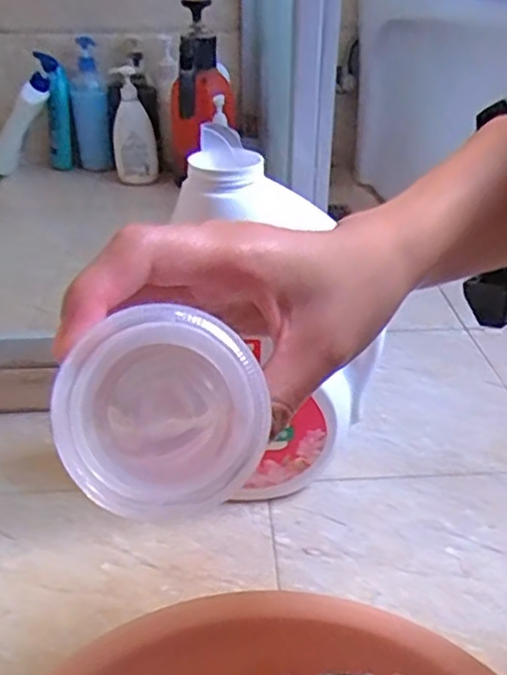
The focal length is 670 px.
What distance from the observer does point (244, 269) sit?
0.22 metres

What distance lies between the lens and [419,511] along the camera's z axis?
617 millimetres

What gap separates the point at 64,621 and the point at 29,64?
141.7 cm

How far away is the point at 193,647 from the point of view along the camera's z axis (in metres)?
0.38

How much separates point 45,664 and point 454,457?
436 millimetres

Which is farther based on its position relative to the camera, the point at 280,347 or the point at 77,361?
the point at 280,347

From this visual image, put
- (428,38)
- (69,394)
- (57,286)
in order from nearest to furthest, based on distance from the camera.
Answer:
(69,394), (57,286), (428,38)

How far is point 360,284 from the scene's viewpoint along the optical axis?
0.801 ft

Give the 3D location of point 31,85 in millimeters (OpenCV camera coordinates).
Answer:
(-467, -526, 1462)

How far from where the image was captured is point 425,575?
1.790 feet

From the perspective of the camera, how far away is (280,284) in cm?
22.3

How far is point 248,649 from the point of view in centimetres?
39.0

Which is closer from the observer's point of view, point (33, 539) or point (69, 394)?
point (69, 394)

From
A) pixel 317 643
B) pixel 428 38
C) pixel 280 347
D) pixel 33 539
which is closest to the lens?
pixel 280 347

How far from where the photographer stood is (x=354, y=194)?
4.995 ft

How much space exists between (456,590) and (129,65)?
1.30 m

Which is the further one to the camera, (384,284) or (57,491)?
(57,491)

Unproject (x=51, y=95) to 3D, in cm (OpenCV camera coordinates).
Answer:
(-43.8, -52.1, 150.8)

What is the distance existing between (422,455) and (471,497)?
0.07m

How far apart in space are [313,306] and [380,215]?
70 millimetres

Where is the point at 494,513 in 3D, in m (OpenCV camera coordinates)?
(0.227, 0.165, 0.612)

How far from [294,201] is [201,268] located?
0.36m

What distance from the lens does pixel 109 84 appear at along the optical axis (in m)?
1.53
